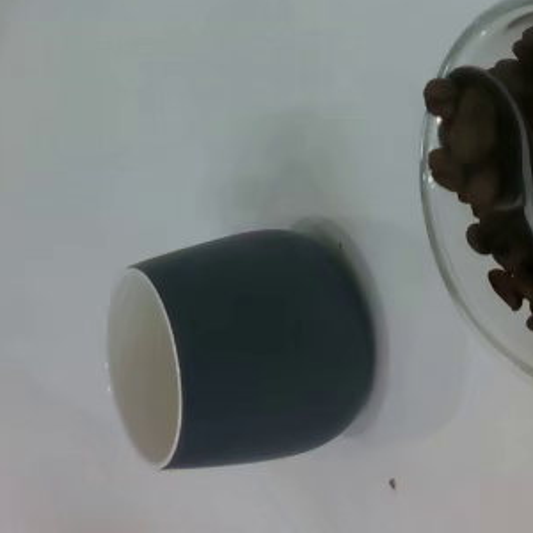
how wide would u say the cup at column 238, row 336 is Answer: 11.0 centimeters
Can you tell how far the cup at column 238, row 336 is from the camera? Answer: 40.4 centimeters
